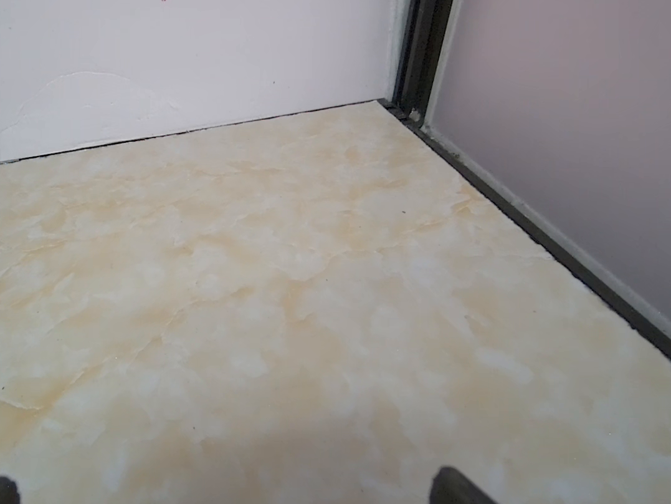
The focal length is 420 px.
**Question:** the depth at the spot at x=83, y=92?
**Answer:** 383 mm

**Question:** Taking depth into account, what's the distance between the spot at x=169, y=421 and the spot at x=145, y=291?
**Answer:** 91 mm

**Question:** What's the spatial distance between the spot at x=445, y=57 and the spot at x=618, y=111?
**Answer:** 184 mm

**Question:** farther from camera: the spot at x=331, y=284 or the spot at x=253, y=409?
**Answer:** The spot at x=331, y=284

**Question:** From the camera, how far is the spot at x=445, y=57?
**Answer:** 480 mm

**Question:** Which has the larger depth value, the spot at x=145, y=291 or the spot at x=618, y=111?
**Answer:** The spot at x=618, y=111

